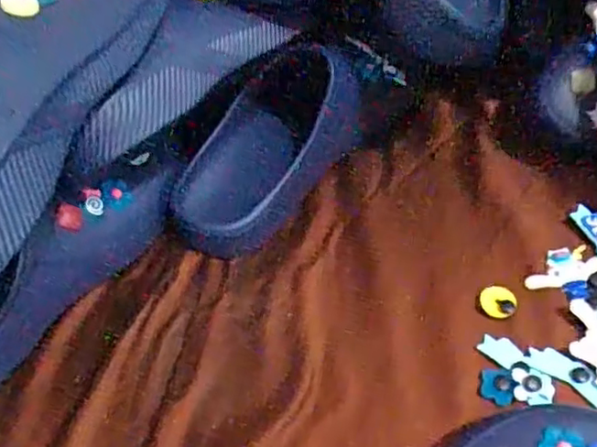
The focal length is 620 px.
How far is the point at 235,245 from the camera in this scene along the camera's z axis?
1.612ft

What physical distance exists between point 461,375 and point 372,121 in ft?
0.761

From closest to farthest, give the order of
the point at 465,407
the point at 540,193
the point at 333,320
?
1. the point at 465,407
2. the point at 333,320
3. the point at 540,193

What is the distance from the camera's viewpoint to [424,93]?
1.766ft

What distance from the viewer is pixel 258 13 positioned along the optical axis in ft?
1.618

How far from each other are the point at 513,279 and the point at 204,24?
29.9 centimetres

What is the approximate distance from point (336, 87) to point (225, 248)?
0.168 meters

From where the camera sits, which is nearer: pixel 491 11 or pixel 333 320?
pixel 333 320

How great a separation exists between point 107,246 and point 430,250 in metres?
0.251

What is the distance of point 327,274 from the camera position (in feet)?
1.571

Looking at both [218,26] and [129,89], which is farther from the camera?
[218,26]

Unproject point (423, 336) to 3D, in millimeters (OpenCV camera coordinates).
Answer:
(89, 80, 440)

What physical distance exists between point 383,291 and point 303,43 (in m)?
0.214

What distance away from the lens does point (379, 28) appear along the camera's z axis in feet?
1.717

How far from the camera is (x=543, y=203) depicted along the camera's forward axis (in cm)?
50.7

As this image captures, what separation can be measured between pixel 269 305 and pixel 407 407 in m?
0.124

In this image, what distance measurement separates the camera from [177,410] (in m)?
0.421

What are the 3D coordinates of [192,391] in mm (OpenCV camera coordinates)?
(-73, 117, 429)

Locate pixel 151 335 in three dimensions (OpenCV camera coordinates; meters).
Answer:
(-0.109, 0.083, 0.458)

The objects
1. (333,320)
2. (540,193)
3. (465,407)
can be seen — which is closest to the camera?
(465,407)

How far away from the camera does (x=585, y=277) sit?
0.454m

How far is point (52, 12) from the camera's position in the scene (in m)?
0.374

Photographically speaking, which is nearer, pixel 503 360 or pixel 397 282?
pixel 503 360
